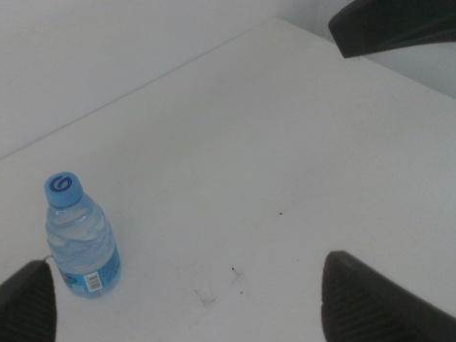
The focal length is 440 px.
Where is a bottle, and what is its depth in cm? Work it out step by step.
Location: (81, 238)
Endpoints: (49, 244), (108, 224)
Span in pixels = √((108 − 49)² + (244 − 224)²) = 62 px
Physical span ≈ 6.0 cm
Depth = focal length × physical span / span in pixels = 440 × 6.0 / 62 = 42.6 cm
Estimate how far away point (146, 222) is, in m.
0.559
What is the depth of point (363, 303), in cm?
9.5
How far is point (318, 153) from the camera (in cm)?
61.3
